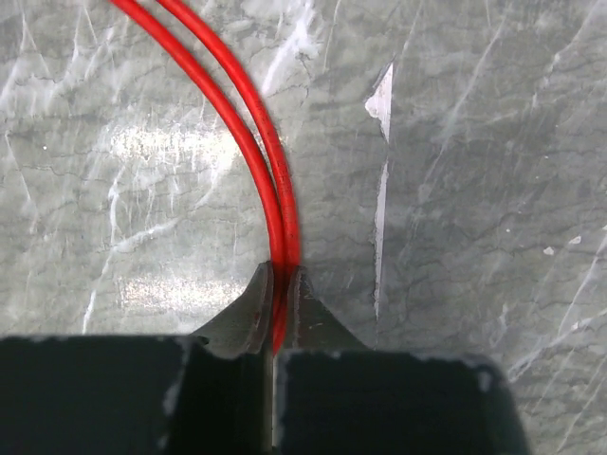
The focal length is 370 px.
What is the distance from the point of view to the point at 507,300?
6.05 inches

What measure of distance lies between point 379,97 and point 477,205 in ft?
0.189

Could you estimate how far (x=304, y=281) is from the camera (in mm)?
124

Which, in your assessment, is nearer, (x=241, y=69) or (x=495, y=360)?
(x=241, y=69)

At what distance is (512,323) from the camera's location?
15.5 cm

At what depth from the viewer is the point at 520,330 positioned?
0.511 ft

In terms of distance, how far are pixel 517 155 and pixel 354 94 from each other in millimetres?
68

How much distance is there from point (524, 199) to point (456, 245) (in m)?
0.031

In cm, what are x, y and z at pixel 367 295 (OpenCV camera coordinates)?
(2.7, 2.7, 15.5)

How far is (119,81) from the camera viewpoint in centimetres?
14.2

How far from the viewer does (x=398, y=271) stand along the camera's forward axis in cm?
15.3

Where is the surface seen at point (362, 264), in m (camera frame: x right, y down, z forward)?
(0.025, 0.014, 0.152)

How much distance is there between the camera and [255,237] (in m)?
0.152

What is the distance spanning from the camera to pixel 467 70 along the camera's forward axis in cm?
13.8

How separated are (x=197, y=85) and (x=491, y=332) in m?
0.156
